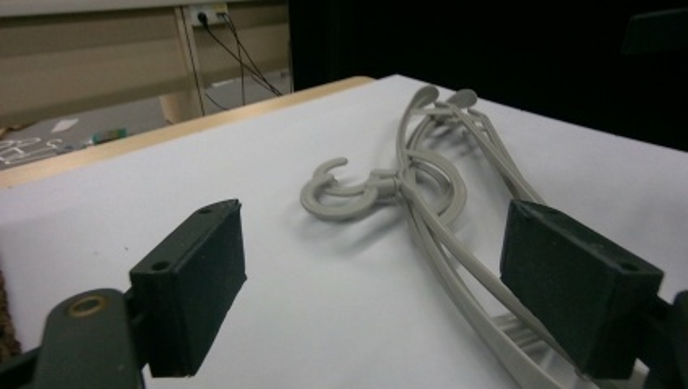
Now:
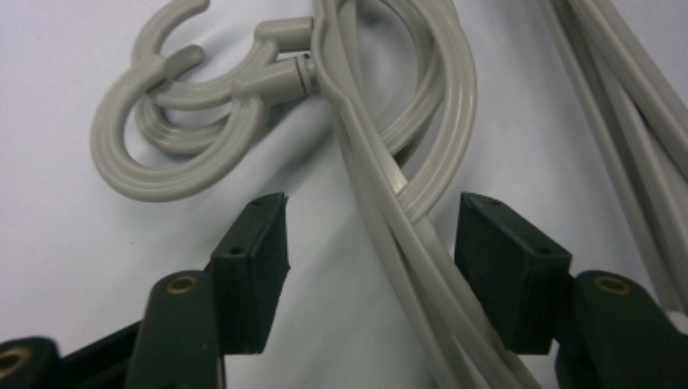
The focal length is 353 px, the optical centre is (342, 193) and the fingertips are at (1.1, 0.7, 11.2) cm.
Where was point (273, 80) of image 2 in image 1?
[383, 183]
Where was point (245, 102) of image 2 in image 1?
[371, 189]
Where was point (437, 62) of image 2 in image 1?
[450, 189]
